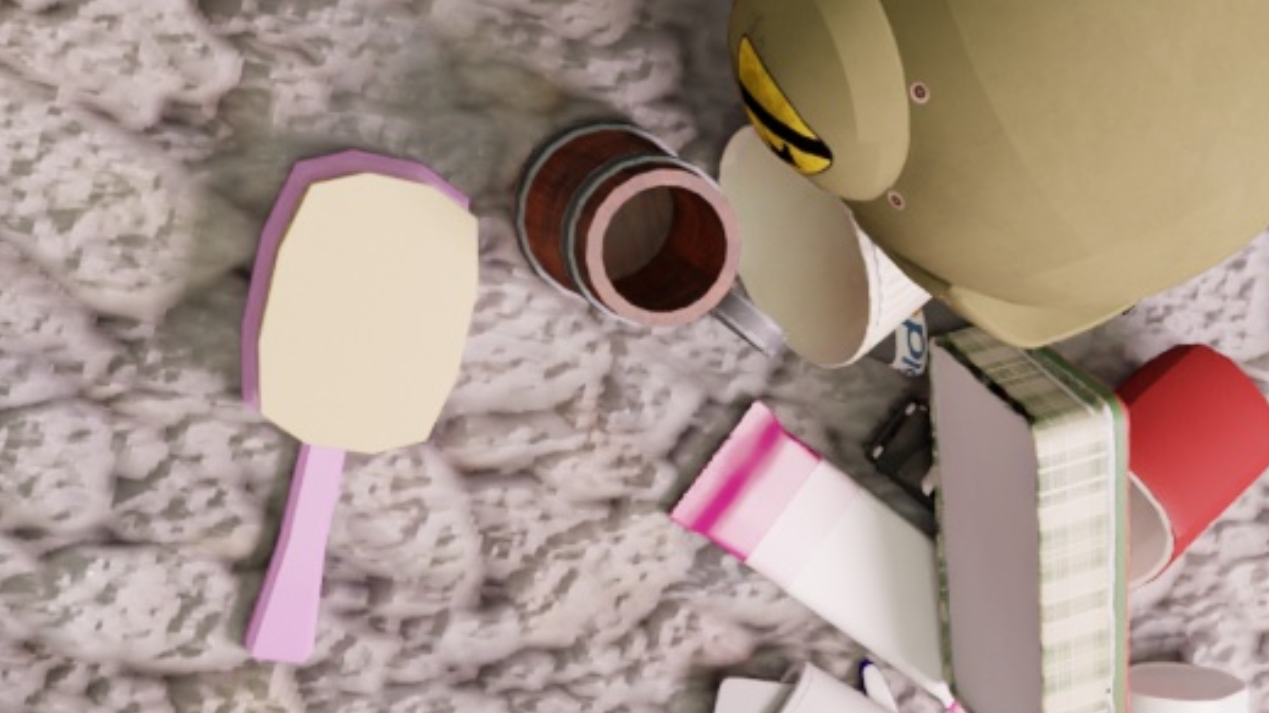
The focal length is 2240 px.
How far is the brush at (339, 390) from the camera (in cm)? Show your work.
Edge pixels: (394, 157), (281, 664)
Real size across the view ~ 22.3 cm
Size in pixels = sqrt((394 - 281)**2 + (664 - 157)**2) = 519 px
Distance = focal length * real size / size in pixels = 2240 * 22.3 / 519 = 96.2 cm
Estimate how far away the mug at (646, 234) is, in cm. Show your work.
Edge pixels: (516, 212), (775, 347)
Real size across the view ~ 12.6 cm
Size in pixels = sqrt((775 - 516)**2 + (347 - 212)**2) = 292 px
Distance = focal length * real size / size in pixels = 2240 * 12.6 / 292 = 96.7 cm
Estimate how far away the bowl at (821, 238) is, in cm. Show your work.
Edge pixels: (725, 146), (896, 330)
Real size across the view ~ 11.3 cm
Size in pixels = sqrt((896 - 725)**2 + (330 - 146)**2) = 251 px
Distance = focal length * real size / size in pixels = 2240 * 11.3 / 251 = 100.8 cm
